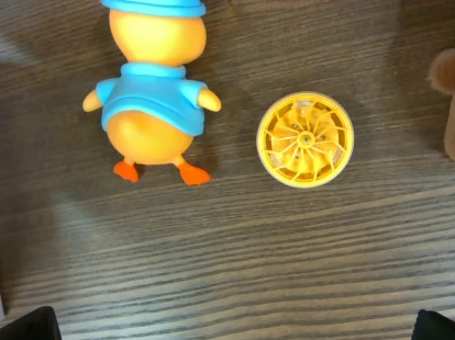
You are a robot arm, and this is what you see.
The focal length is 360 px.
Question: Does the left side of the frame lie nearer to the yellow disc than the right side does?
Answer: no

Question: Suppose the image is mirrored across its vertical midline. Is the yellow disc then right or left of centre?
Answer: left

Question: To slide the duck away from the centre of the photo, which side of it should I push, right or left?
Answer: right

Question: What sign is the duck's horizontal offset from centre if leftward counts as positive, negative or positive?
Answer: positive

